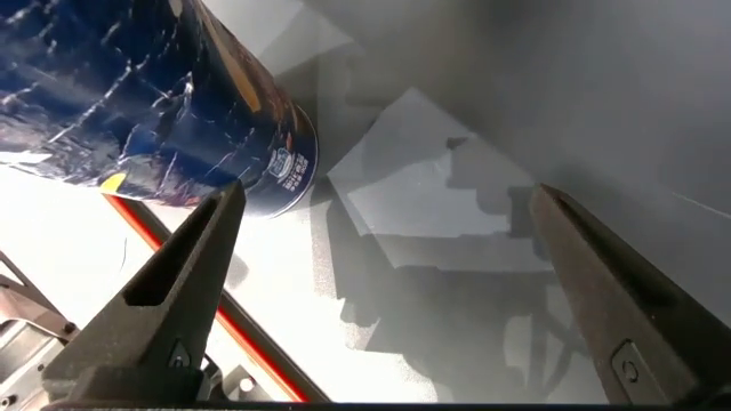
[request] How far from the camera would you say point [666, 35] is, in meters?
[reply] Measured from the camera, point [666, 35] is 0.190 m away.
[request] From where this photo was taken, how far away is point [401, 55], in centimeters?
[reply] In this image, the depth of point [401, 55] is roughly 20.8 cm.
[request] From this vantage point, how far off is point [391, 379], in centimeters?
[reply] Along the camera's viewing axis, point [391, 379] is 17.9 cm out.
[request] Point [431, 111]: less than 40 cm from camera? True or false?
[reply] True
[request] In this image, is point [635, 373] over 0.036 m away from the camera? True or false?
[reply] True
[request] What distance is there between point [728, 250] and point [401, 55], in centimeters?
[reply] The 3D distance between point [728, 250] and point [401, 55] comes to 18.6 cm.
